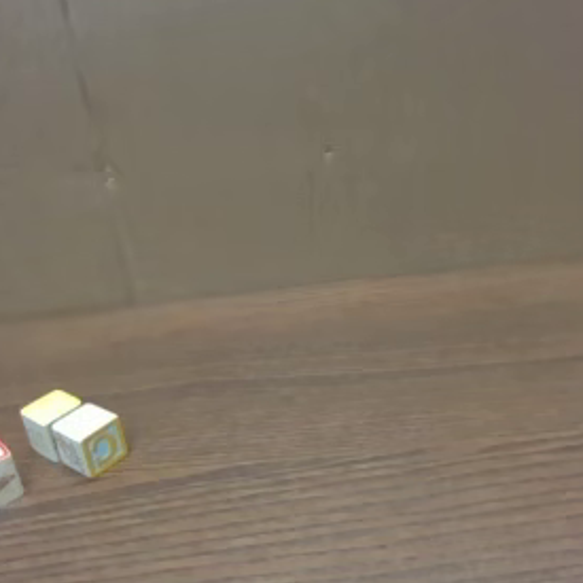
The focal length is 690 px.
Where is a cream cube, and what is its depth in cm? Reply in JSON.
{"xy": [90, 435], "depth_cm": 41.0}
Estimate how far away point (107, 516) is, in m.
0.386
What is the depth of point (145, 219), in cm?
61.7
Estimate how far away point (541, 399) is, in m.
0.431
